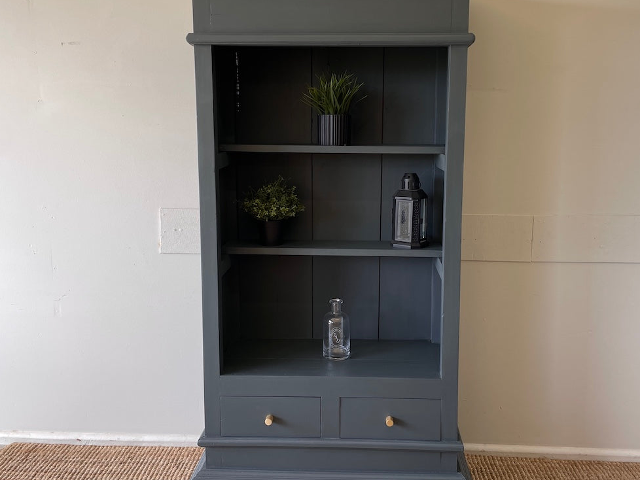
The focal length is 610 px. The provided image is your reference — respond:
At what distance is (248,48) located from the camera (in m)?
2.16

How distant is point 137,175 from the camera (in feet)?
7.70

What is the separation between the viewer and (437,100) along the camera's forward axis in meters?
2.16

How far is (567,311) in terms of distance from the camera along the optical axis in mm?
2315

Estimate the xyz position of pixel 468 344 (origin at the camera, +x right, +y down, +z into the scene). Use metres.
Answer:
(0.58, 0.41, 2.37)

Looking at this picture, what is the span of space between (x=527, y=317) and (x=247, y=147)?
1244mm

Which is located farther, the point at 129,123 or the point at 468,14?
the point at 129,123

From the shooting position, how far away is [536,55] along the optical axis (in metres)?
2.16

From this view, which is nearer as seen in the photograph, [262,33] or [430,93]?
[262,33]

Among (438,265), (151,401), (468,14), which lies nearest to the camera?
(468,14)

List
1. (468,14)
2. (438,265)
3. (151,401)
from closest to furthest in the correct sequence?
(468,14), (438,265), (151,401)

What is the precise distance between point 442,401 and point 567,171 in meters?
0.96

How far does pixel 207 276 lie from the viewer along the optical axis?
78.6 inches

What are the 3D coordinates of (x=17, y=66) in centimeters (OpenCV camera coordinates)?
(-114, -66, 232)

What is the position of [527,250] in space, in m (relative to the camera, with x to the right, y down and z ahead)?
(0.78, 0.04, 2.28)

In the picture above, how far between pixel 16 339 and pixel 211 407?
3.18ft

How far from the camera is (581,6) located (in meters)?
2.12

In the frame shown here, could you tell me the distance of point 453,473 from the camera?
6.65 ft

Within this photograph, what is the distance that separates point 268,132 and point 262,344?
795 millimetres

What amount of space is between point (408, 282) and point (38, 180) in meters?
1.48

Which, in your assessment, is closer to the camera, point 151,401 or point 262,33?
point 262,33

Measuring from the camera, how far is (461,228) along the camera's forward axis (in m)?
2.05

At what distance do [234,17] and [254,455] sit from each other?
1421 mm
